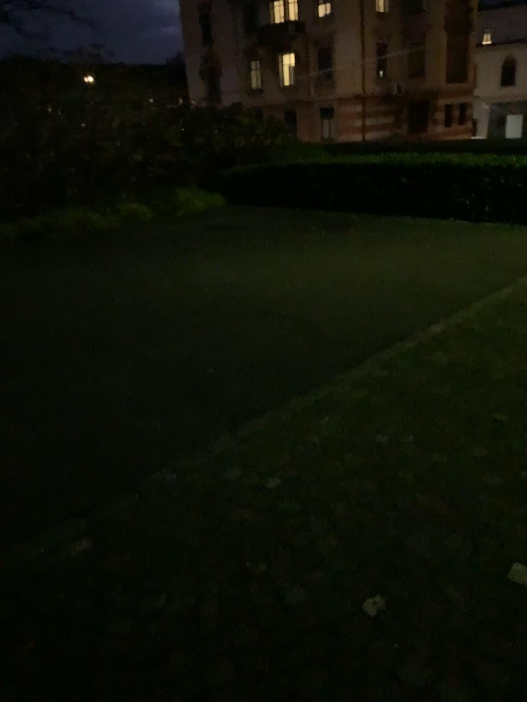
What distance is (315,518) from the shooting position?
2.21m

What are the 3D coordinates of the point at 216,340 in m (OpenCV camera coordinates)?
(-0.32, -0.02, 4.10)

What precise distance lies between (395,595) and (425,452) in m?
0.87

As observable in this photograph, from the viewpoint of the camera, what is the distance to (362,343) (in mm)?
3902

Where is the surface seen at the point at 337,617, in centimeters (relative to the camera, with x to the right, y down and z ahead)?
(23, 82, 176)

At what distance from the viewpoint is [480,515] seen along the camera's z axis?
217 centimetres

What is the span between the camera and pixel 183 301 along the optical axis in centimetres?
498

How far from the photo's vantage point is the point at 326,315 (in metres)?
4.47

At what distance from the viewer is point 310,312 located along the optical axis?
14.9 feet

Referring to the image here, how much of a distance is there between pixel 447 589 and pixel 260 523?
2.27ft

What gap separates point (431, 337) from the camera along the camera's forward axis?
391cm

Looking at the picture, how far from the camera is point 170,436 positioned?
288 centimetres

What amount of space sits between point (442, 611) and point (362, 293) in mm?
3407

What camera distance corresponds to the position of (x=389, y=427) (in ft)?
9.22

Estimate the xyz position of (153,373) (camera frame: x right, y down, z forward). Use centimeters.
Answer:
(-67, 18, 363)

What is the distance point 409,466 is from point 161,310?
9.33 feet

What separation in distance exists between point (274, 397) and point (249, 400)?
0.14m
